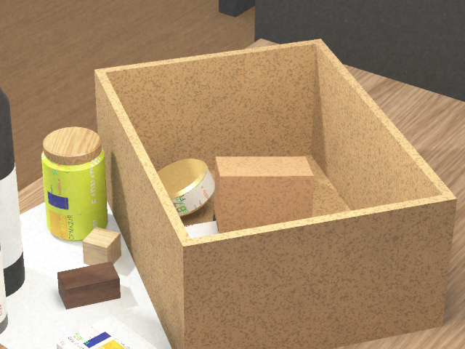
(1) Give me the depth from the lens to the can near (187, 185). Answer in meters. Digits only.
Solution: 1.62
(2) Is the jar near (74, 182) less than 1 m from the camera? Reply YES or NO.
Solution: NO
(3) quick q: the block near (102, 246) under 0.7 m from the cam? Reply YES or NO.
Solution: NO
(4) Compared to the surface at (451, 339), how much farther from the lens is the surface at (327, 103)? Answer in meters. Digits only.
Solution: 0.24
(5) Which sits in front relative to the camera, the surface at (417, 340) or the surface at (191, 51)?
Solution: surface at (417, 340)
